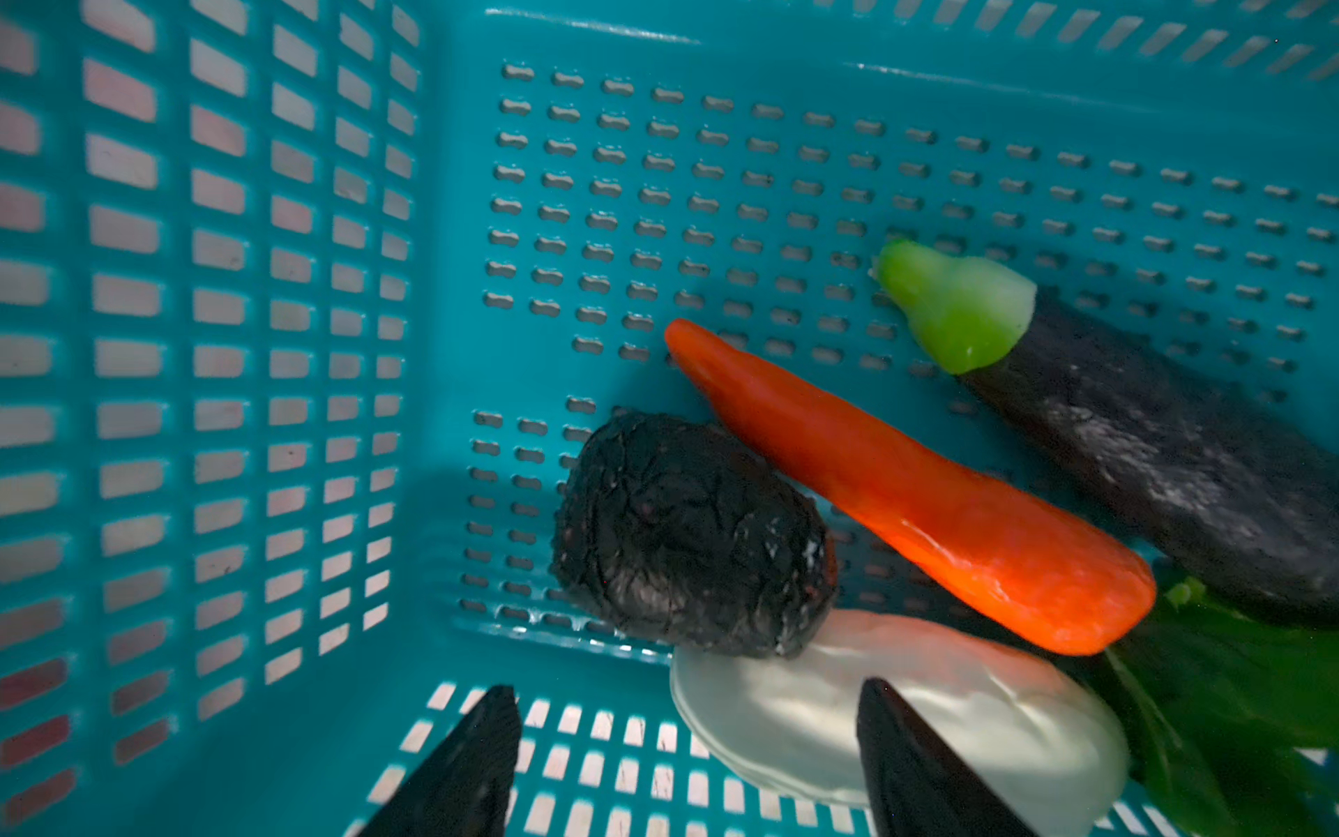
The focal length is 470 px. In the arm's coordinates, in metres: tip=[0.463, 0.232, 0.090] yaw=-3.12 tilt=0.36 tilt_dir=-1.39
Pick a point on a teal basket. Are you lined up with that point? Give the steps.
Teal basket: at (365, 228)
Spot straight below the gripper: (680, 655)
Error right in the image ≈ -0.085 m
Error up in the image ≈ 0.099 m
Image right, in the arm's axes = (cos(yaw), sin(yaw)) = (cos(-3.12), sin(-3.12)) = (-1.000, -0.022)
Image up, in the arm's axes = (-sin(yaw), cos(yaw)) = (0.022, -1.000)
Move = error right * image right + error up * image up = -0.085 * (-1.000, -0.022) + 0.099 * (0.022, -1.000) = (0.087, -0.097) m
New position = tip + move = (0.463, 0.232) + (0.087, -0.097) = (0.550, 0.135) m
Distance to move = sqrt(0.087^2 + (-0.097)^2) = 0.130 m
Lined up (within 0.02 m)? 0.130 >= 0.02, so no
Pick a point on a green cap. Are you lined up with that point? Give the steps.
Green cap: at (969, 303)
Spot straight below the gripper: (680, 655)
Error right in the image ≈ 0.076 m
Error up in the image ≈ 0.079 m
Image right, in the arm's axes = (cos(yaw), sin(yaw)) = (cos(-3.12), sin(-3.12)) = (-1.000, -0.022)
Image up, in the arm's axes = (-sin(yaw), cos(yaw)) = (0.022, -1.000)
Move = error right * image right + error up * image up = 0.076 * (-1.000, -0.022) + 0.079 * (0.022, -1.000) = (-0.074, -0.081) m
New position = tip + move = (0.463, 0.232) + (-0.074, -0.081) = (0.389, 0.151) m
Distance to move = sqrt((-0.074)^2 + (-0.081)^2) = 0.110 m
Lined up (within 0.02 m)? 0.110 >= 0.02, so no
